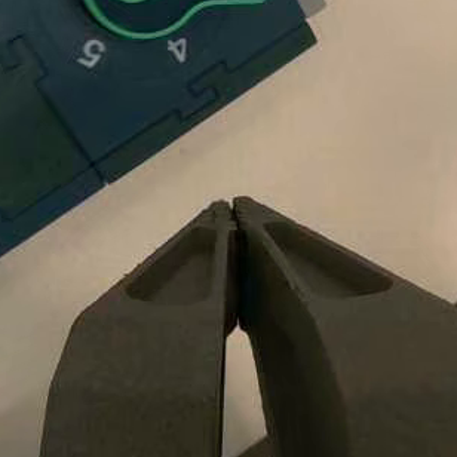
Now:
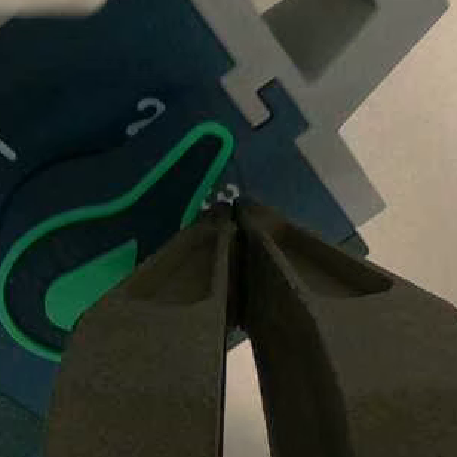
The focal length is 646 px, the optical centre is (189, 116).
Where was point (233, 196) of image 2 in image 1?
out of view
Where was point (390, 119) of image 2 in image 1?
[337, 51]
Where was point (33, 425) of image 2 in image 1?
[72, 150]
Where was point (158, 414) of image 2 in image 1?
on the gripper
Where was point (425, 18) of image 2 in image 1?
out of view
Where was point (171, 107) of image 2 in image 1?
out of view
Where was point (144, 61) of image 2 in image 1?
out of view
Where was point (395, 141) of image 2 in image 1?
[342, 72]
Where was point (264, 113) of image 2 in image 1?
out of view
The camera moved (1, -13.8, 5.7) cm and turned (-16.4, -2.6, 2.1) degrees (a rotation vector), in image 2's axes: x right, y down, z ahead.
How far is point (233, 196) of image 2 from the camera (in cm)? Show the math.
Match in image 1: out of view, so can't triangulate
Estimated depth ≈ 15.4 cm
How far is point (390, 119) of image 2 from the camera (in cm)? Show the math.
Match in image 1: (337, 51)
Lens distortion: small
Without the rotation = (337, 51) rotated by (16.4, 2.6, -2.1) degrees = (375, -156)
Parallax in y = -156 − 119 = -275 px
Pixels from centre = -156 − 116 = -272 px
Depth = (focal length × move down − pixels from centre × move ahead) / parallax = (646 × (-13.8) − (-272) × 5.7) / (-275) = (-8914.8 − (-1550.4)) / (-275) = -7364.4 / (-275) = 26.8 cm
